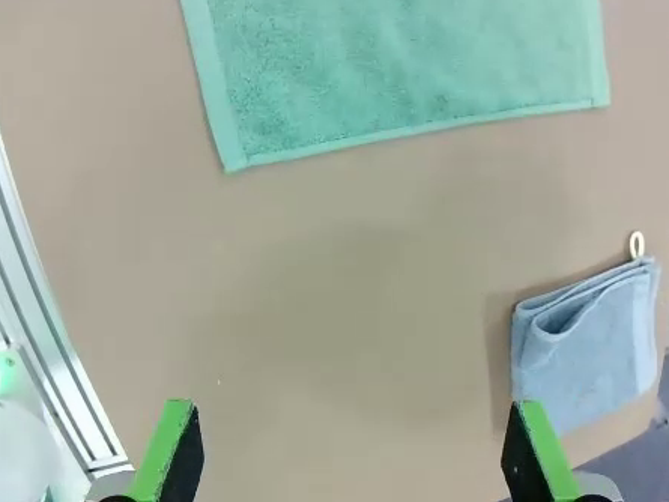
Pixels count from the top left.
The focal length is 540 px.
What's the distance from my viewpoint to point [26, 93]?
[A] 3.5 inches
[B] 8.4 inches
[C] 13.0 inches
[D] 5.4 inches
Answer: [C] 13.0 inches
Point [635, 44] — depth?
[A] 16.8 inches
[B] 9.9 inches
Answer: [A] 16.8 inches
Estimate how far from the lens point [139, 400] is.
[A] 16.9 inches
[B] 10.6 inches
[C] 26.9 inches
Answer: [A] 16.9 inches
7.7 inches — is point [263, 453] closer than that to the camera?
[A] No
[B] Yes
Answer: [A] No
